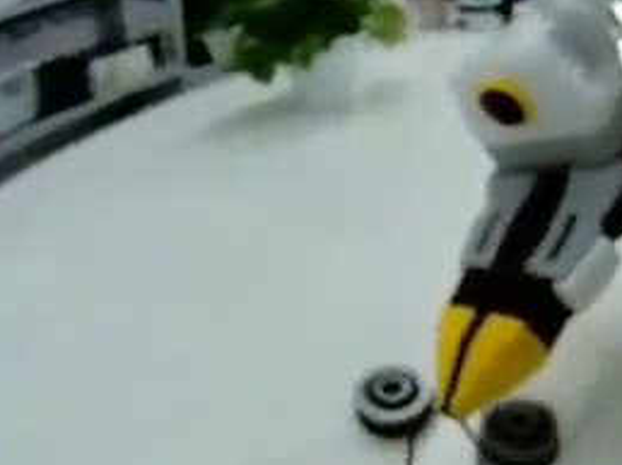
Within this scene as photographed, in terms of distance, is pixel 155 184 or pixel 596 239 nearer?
pixel 596 239

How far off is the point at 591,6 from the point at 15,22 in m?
2.601

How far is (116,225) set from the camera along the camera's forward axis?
610 millimetres

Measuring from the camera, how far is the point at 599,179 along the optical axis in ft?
0.648

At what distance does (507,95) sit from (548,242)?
0.217ft

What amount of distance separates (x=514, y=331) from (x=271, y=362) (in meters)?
0.188

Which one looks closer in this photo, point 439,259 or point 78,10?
point 439,259

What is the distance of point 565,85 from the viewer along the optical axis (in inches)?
7.35

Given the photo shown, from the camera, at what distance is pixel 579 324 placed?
308mm

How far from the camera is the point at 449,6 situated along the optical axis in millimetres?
2182

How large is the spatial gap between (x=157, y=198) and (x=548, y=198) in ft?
1.758

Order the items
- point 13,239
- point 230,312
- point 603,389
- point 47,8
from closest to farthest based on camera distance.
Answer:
point 603,389
point 230,312
point 13,239
point 47,8

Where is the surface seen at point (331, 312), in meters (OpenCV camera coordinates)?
(0.015, 0.058, 0.373)

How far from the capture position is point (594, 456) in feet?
0.712

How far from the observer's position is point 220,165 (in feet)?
2.393

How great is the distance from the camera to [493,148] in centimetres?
23.8

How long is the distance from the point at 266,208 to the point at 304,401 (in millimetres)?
293

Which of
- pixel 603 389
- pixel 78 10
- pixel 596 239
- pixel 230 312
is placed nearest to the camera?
pixel 596 239

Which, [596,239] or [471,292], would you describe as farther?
[471,292]

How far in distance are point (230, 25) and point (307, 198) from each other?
0.449m

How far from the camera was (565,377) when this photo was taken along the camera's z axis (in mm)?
271

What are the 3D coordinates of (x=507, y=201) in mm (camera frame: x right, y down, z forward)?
(96, -17, 241)

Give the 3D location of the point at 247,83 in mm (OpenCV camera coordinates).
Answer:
(-174, -392, 1301)
